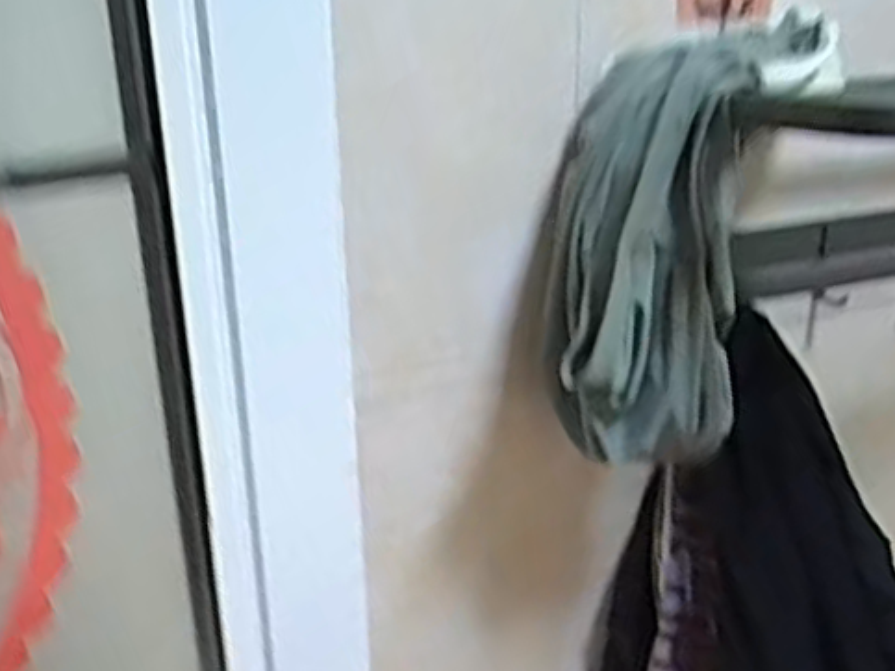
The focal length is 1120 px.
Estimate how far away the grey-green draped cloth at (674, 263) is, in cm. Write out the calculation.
Endpoints: (737, 23), (597, 461)
Physical size ~ 27.5 cm
Size in pixels = sqrt((737 - 597)**2 + (461 - 23)**2) = 460 px
Depth = focal length * physical size / size in pixels = 1120 * 27.5 / 460 = 67.0 cm
